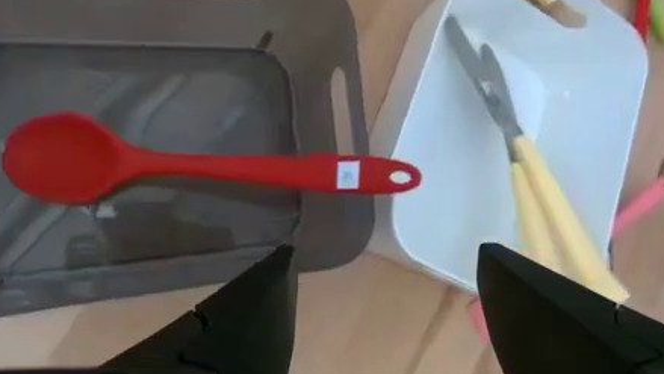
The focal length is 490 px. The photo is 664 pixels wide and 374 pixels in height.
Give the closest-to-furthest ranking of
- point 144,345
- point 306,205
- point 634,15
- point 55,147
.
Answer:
1. point 144,345
2. point 55,147
3. point 306,205
4. point 634,15

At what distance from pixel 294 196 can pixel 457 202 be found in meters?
0.117

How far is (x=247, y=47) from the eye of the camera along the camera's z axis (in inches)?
11.64

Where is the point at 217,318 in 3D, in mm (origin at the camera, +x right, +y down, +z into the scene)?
(-17, 19, 71)

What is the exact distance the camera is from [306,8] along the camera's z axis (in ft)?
0.822

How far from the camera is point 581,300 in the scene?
0.075 meters

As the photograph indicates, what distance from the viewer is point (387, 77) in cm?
33.4

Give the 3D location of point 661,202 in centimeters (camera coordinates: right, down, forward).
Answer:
(28.7, 1.3, 41.9)

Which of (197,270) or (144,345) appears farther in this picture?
(197,270)

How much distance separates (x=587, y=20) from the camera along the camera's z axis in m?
0.315

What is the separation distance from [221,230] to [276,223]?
32 mm

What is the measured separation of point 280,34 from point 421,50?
85mm

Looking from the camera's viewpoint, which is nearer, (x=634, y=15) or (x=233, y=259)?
(x=233, y=259)

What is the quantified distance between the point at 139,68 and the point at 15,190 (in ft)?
0.294

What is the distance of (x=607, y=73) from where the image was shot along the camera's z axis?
12.97 inches

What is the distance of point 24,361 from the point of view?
0.801 ft

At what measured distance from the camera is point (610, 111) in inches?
12.56

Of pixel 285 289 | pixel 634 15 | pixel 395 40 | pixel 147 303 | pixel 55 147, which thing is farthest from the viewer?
pixel 634 15

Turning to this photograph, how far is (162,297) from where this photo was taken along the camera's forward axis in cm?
27.1

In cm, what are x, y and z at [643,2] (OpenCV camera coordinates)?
(27.3, -16.1, 41.7)

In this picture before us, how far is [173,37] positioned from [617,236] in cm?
36.7

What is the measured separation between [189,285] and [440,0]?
0.743 ft

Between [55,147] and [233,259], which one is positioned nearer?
[55,147]
